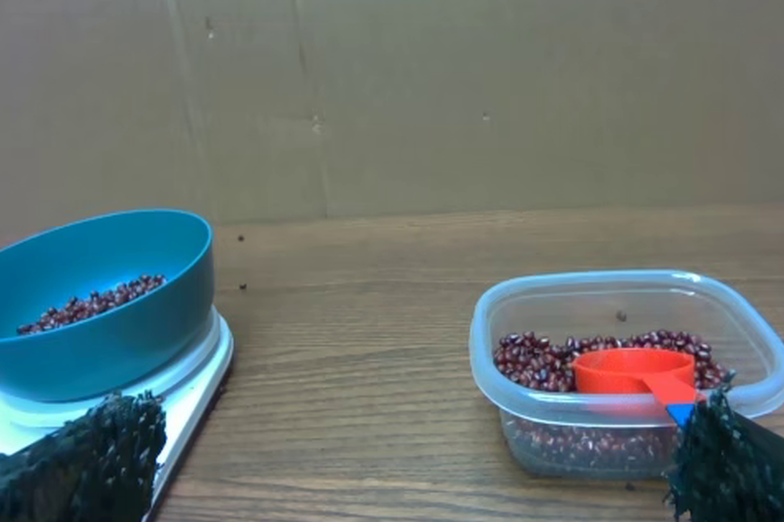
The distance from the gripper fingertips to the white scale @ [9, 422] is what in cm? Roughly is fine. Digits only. 37
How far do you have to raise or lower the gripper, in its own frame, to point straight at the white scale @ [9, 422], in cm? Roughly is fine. down by 18
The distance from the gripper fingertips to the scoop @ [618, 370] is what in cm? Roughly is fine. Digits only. 23
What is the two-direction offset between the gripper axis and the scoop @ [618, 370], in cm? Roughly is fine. right by 11, down by 12
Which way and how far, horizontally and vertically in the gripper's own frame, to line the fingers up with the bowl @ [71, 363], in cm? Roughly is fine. left by 20, down by 12
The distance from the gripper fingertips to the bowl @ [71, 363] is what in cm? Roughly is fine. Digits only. 28
